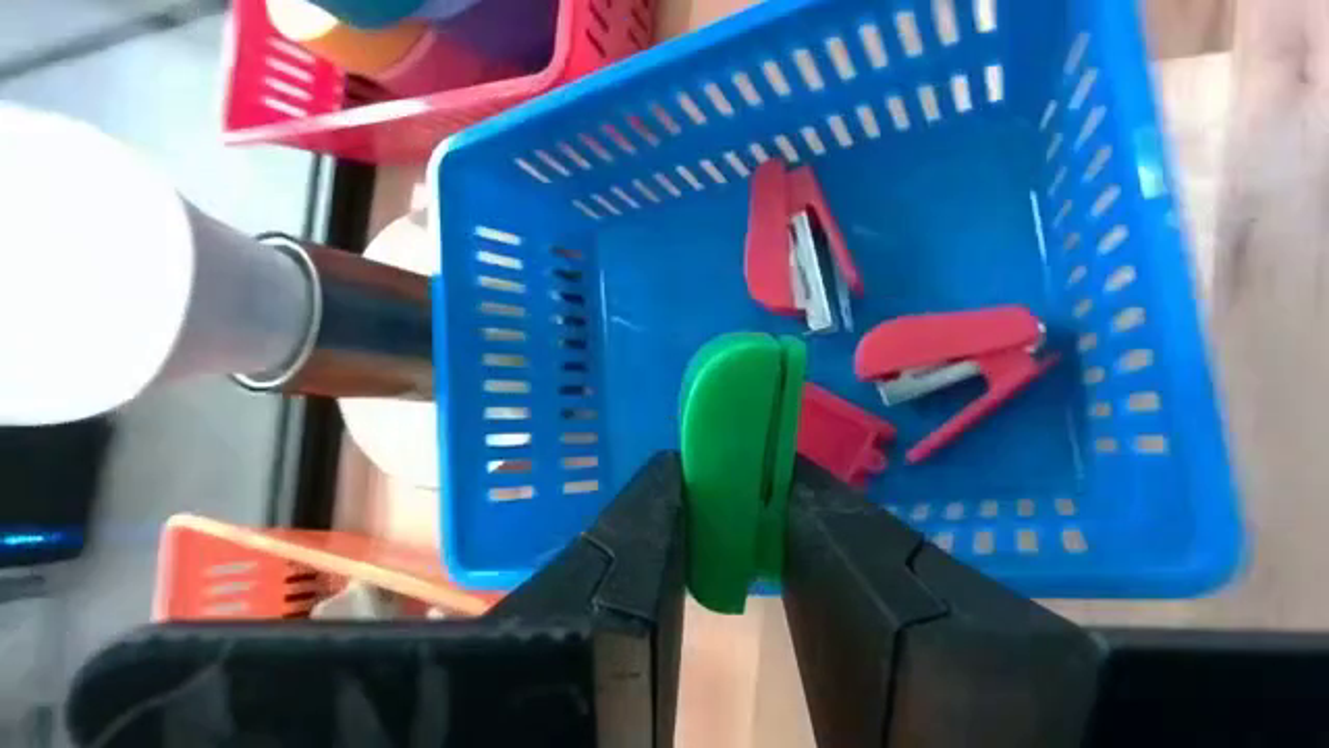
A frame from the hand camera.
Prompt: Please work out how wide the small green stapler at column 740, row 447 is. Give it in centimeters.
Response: 1.5

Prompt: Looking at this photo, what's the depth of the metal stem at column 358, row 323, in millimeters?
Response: 168

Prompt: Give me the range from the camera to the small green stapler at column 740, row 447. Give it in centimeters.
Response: 8.9

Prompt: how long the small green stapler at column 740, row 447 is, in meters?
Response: 0.039

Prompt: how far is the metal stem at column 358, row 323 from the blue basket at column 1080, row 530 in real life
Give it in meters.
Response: 0.164

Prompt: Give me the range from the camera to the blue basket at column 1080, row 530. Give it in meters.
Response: 0.117

